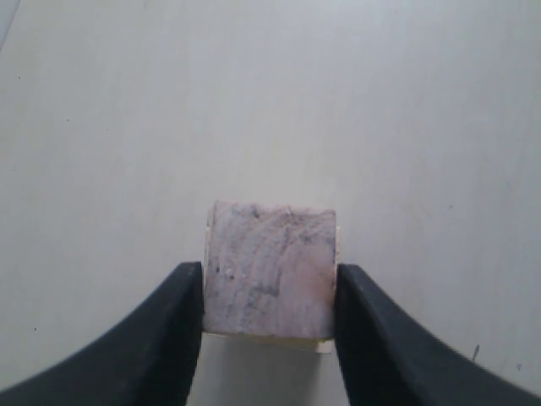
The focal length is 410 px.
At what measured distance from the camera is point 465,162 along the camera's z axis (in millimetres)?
366

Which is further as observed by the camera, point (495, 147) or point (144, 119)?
point (144, 119)

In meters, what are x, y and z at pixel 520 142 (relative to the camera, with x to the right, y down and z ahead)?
(0.219, -0.036, 0.367)

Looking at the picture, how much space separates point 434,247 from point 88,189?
12.20 inches

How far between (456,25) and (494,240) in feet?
0.674

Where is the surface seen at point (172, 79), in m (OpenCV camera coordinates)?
(-0.095, -0.102, 0.410)

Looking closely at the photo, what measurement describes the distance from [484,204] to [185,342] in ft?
1.088

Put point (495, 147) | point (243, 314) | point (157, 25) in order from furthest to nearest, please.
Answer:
point (157, 25)
point (495, 147)
point (243, 314)

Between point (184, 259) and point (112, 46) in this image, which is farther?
point (112, 46)

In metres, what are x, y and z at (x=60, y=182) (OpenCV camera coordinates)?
(-0.194, -0.002, 0.390)

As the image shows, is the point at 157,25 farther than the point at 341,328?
Yes

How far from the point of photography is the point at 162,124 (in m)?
0.398

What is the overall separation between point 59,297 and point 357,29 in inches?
14.47

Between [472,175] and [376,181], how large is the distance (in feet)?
0.268

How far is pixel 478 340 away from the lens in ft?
1.077

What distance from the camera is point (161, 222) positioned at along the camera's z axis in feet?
1.222

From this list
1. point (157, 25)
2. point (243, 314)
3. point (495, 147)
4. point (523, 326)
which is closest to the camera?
point (243, 314)

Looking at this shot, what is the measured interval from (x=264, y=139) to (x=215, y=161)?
0.161 ft

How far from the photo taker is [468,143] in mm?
371

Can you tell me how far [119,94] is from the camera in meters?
0.410

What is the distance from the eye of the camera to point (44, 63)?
1.395 feet

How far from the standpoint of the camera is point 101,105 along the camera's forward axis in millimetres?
408

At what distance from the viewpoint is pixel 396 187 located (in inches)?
14.37
